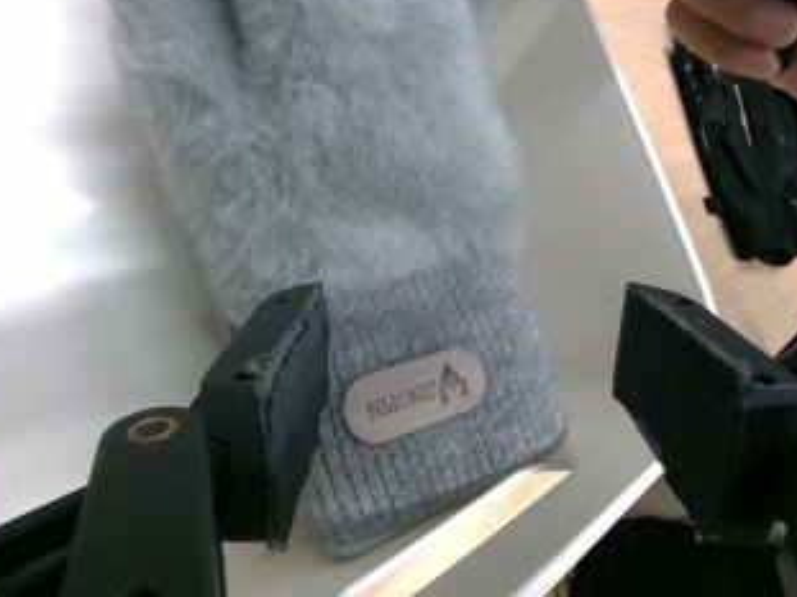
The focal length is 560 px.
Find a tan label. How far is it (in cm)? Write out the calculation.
Position in the image: (416, 395)
Edges: (347, 420), (484, 368)
Apparent span = sqrt((484 - 347)^2 + (420 - 368)^2) = 147 px
True span: about 4.2 cm
Distance from the camera = focal length * true span / apparent span = 560 * 4.2 / 147 = 16.0 cm
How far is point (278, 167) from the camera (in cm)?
15.3
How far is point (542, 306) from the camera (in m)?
0.209
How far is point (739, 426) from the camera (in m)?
0.067
